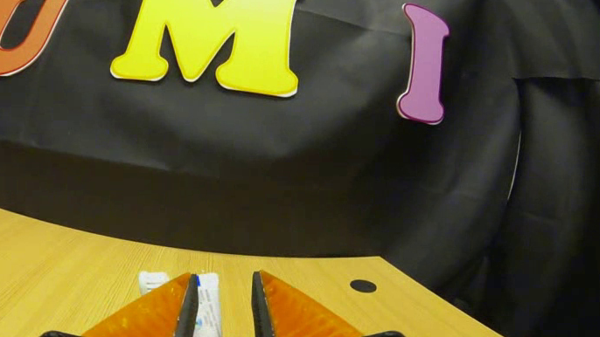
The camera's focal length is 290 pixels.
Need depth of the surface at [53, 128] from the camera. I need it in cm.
34.0
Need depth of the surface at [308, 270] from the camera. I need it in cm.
48.6
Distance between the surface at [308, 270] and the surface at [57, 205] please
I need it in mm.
489
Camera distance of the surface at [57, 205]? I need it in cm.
36.2
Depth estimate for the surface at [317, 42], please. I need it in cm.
48.3
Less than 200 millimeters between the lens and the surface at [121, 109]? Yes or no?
No.
